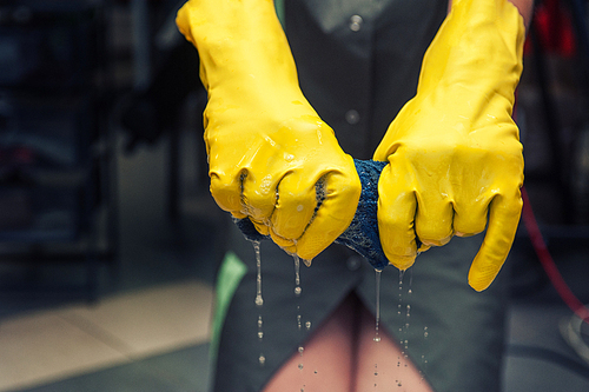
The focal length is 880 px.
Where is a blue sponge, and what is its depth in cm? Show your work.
Position in the image: (359, 221)
Edges: (250, 240), (376, 211)
Size in pixels = sqrt((376 - 250)**2 + (240 - 211)**2) = 129 px
True size ~ 8.8 cm
Distance = focal length * true size / size in pixels = 880 * 8.8 / 129 = 60.0 cm
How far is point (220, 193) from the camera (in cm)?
59.0
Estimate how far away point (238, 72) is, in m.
0.634
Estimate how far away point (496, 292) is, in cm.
78.2
